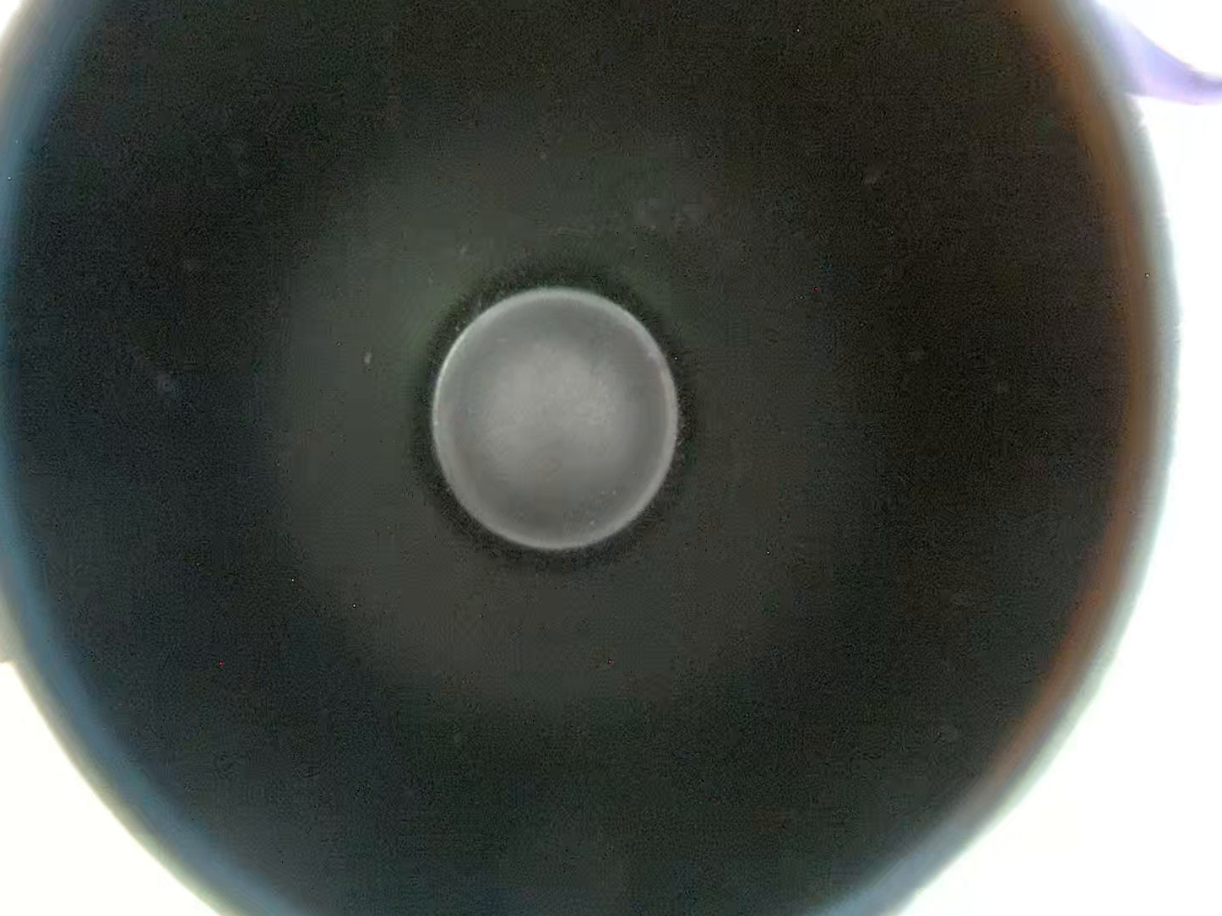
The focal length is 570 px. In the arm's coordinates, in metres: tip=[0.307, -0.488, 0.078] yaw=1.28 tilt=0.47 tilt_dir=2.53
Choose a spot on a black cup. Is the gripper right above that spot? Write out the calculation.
Black cup: pixel (631, 755)
Spot straight below the gripper: (564, 793)
Error right in the picture ≈ 0.009 m
Error up in the picture ≈ 0.008 m
Picture right, in the arm's axes = (cos(yaw), sin(yaw)) = (cos(1.28), sin(1.28)) = (0.287, 0.958)
Picture up, in the arm's axes = (-sin(yaw), cos(yaw)) = (-0.958, 0.287)
Move = error right × picture right + error up × picture up = 0.009 × (0.287, 0.958) + 0.008 × (-0.958, 0.287) = (-0.005, 0.011) m
Goal = tip + move = (0.307, -0.488) + (-0.005, 0.011) = (0.302, -0.477) m
Distance to move = √((-0.005)² + 0.011²) = 0.012 m
Lined up (within 0.02 m)? 0.012 < 0.02, so yes
